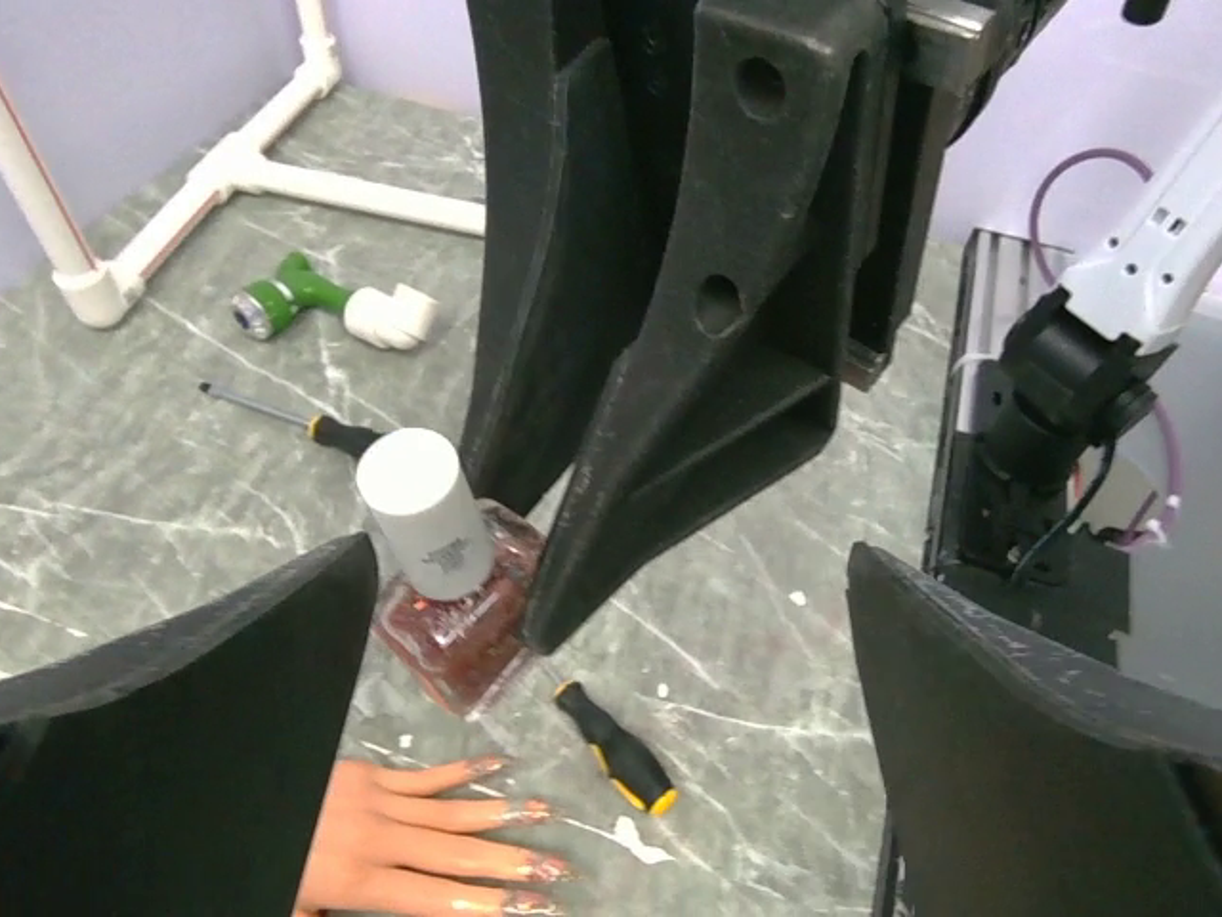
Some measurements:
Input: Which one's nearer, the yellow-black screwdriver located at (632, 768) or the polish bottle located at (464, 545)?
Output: the polish bottle
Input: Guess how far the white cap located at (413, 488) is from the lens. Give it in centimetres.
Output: 12 cm
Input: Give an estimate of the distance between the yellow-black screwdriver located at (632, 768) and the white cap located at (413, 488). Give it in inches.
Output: 13 in
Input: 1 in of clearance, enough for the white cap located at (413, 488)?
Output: yes
